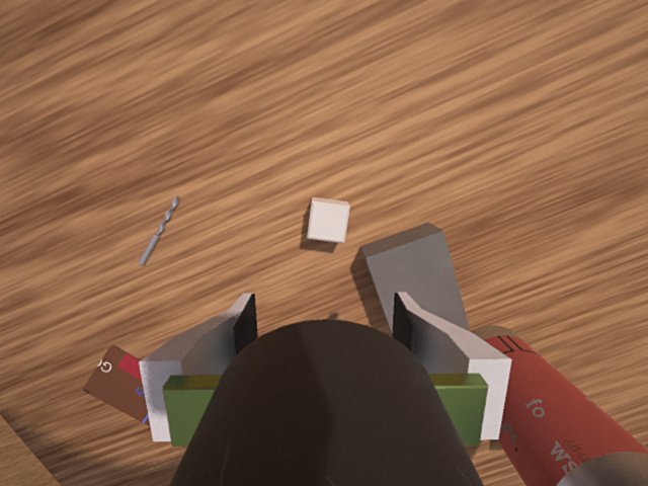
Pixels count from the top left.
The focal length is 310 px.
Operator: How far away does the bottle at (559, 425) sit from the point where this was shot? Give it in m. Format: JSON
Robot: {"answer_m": 0.160}
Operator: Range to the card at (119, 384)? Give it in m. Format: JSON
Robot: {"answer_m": 0.257}
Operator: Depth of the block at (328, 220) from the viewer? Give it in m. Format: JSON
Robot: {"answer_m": 0.199}
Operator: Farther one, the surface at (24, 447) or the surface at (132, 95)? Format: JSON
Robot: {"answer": "surface at (24, 447)"}
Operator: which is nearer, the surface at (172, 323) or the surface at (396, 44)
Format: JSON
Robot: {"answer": "surface at (396, 44)"}
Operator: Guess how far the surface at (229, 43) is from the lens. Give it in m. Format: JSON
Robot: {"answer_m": 0.194}
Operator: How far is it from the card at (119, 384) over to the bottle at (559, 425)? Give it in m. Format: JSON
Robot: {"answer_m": 0.309}
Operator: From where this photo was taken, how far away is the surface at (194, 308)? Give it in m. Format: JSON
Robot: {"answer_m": 0.241}
